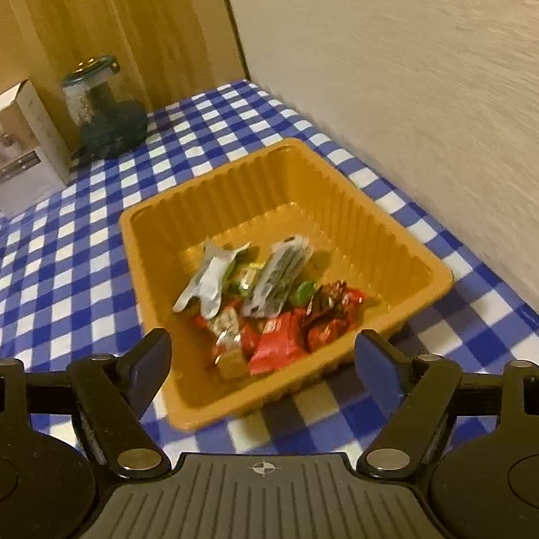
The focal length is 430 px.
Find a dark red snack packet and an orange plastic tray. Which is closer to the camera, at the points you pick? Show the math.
Dark red snack packet: pixel (281, 348), depth ≈ 31.9 cm
Orange plastic tray: pixel (278, 192), depth ≈ 48.8 cm
Depths: 31.9 < 48.8
Closer: dark red snack packet
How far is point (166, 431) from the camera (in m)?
0.314
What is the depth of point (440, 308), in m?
0.336
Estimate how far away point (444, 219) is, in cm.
40.5
